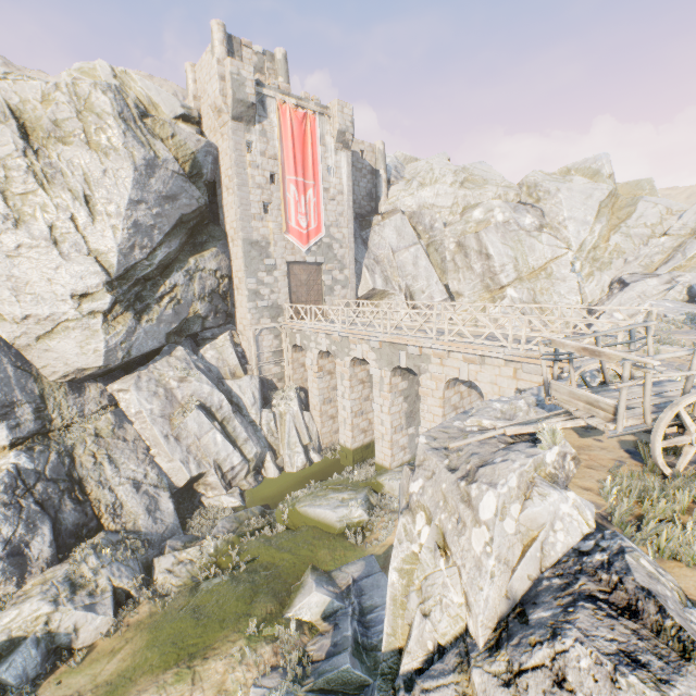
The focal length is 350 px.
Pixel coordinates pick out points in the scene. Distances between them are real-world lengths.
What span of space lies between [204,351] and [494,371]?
1640 cm

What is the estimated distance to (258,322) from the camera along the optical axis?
22.3 meters

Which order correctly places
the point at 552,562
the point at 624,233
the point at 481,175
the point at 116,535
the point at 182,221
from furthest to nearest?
1. the point at 481,175
2. the point at 624,233
3. the point at 182,221
4. the point at 116,535
5. the point at 552,562

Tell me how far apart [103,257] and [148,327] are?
380 cm

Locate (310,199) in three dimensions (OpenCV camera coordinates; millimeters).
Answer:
(-2547, -10078, 23625)

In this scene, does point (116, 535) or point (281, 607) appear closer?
point (281, 607)

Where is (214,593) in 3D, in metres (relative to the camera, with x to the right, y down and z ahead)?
(-4.42, 8.14, 11.55)

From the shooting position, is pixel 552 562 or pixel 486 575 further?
pixel 552 562

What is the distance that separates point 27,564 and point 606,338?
21.7 m

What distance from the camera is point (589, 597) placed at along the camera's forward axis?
277 cm

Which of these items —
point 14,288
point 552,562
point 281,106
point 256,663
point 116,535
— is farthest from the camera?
point 281,106

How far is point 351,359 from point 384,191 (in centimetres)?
1956

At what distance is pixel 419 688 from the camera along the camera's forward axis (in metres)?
3.02

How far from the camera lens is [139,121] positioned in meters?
18.4

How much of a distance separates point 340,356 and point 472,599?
16.5 meters

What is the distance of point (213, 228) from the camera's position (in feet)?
72.3

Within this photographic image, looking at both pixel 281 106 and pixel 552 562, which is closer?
pixel 552 562

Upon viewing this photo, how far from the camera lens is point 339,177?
25125 mm

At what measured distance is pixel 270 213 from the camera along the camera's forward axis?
22062 mm

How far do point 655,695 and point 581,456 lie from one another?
3.66 m

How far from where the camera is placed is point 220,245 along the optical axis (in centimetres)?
2181

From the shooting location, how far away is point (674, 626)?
2281 mm

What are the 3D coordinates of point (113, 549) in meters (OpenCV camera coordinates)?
(-8.98, 7.73, 13.34)
